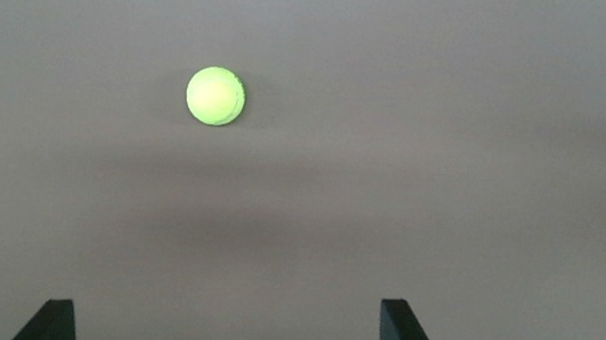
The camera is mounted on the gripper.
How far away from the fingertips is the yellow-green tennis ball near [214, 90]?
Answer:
409 mm
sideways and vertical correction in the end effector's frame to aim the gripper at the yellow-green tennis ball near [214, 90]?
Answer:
42 mm left, then 51 mm up
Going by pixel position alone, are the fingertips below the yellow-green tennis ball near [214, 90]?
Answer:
yes
